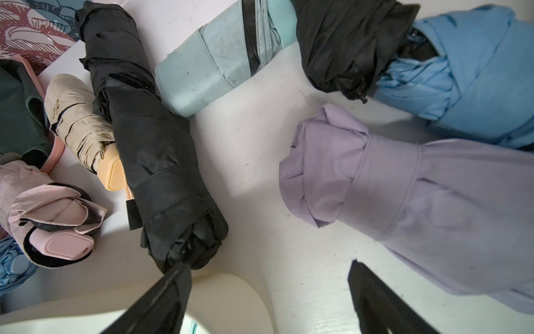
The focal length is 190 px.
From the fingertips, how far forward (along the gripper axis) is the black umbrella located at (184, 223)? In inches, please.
2.0 inches more.
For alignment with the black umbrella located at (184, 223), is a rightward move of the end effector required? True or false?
False.
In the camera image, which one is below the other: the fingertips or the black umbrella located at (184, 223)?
The fingertips appear below the black umbrella located at (184, 223) in the camera image.
